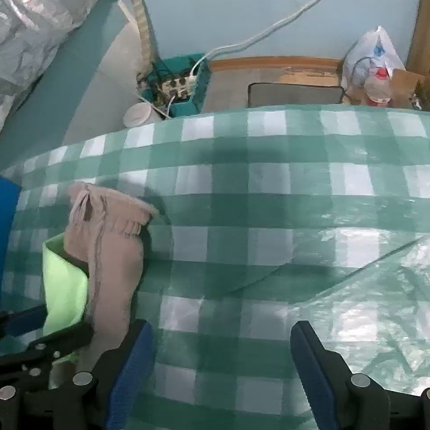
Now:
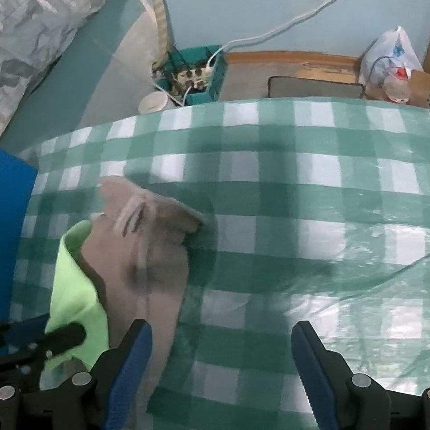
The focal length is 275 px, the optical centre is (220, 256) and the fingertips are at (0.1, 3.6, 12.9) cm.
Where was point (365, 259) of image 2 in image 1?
[314, 263]
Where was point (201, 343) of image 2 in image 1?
[170, 345]
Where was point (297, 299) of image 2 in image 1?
[246, 305]
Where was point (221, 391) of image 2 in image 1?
[184, 391]
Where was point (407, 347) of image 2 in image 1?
[361, 350]
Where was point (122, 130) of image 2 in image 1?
[93, 149]
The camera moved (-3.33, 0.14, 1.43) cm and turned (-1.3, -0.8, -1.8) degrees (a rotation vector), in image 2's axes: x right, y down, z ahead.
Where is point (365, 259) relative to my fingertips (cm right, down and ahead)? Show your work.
Match in image 1: (314, 263)
Lens distortion: too large to triangulate
Estimated depth ≈ 18.1 cm
Right of the camera ≈ 10.6 cm
Down from the camera ≈ 0.2 cm
From the fingertips = (right, down, depth) − fingertips = (10.6, 0.2, 18.1) − (0.1, 3.6, 12.9) = (10.5, -3.4, 5.2) cm
Would the fingertips close on that exact spot? no
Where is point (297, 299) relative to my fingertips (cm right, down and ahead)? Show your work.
Match in image 1: (246, 305)
Lens distortion: small
Corrected for the turn = (246, 305) rotated by (1.3, 0.8, 1.8) degrees = (248, 300)
Shift in x = 248 − 297 = -49 px
Pixels from centre = 248 − 220 = 28 px
Depth = (focal length × move right − pixels from centre × move ahead) / shift = (275 × (-3.33) − 28 × 1.43) / (-49) = (-915.75 − 40.04) / (-49) = -955.79 / (-49) = 19.5 cm
Right of the camera ≈ 5.7 cm
Down from the camera ≈ 3.2 cm
From the fingertips = (right, down, depth) − fingertips = (5.7, 3.2, 19.5) − (0.1, 3.6, 12.9) = (5.6, -0.4, 6.6) cm
Would the fingertips close on that exact spot? no
